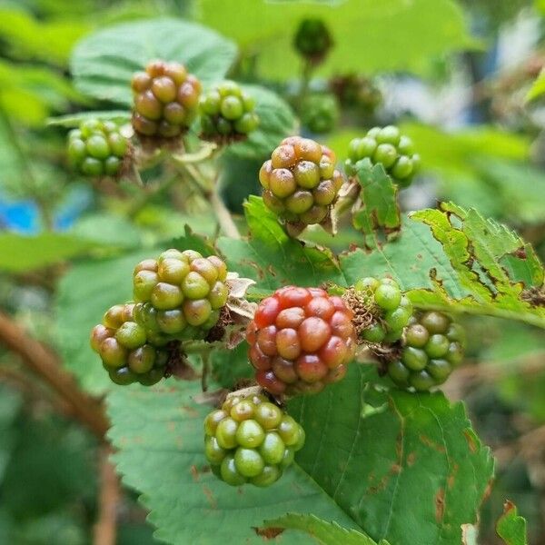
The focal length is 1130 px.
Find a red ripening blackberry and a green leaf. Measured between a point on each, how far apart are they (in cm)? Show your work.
Red ripening blackberry: pixel (301, 341), depth ≈ 16.5 cm
Green leaf: pixel (143, 46), depth ≈ 25.8 cm
Gap across the image ≈ 7.0 cm
Depth gap = 25.8 - 16.5 = 9.3 cm
Straight-line distance = √(gap across the image² + depth gap²) = √(7.0² + 9.3²) = 11.6 cm
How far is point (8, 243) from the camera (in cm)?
28.0
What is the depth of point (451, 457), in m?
0.189
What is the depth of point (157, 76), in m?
0.207
